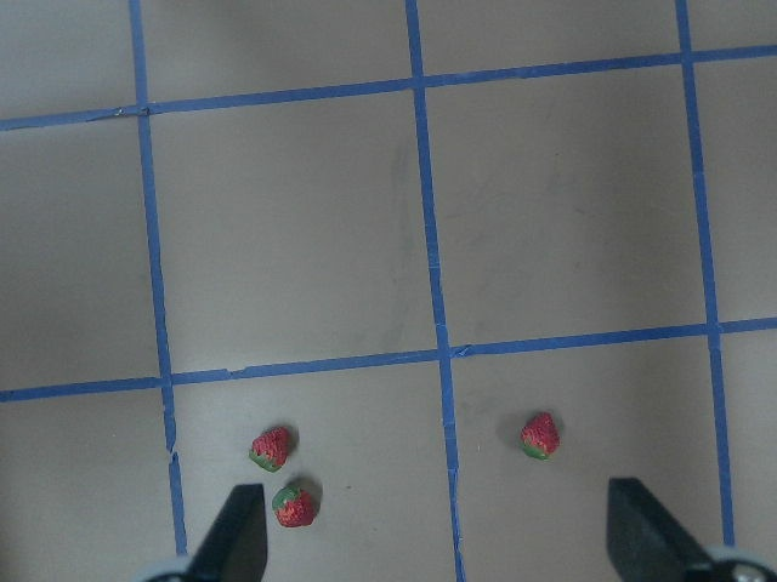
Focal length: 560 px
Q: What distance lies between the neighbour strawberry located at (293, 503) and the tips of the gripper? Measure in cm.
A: 33.9 cm
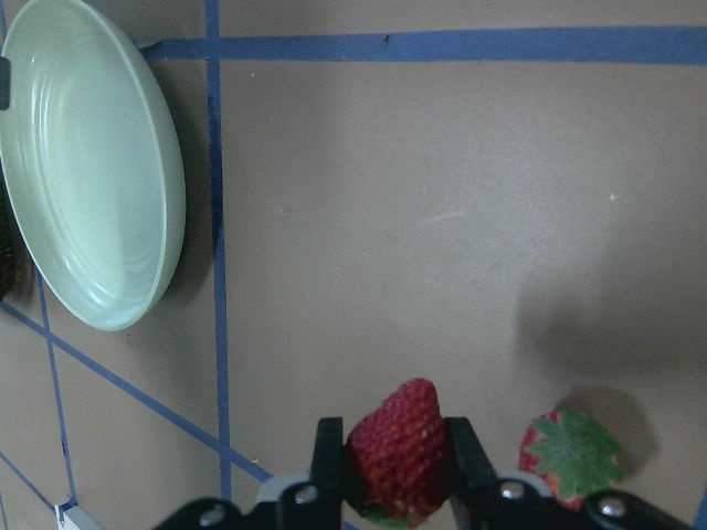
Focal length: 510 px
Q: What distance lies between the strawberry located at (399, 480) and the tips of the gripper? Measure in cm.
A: 3.4 cm
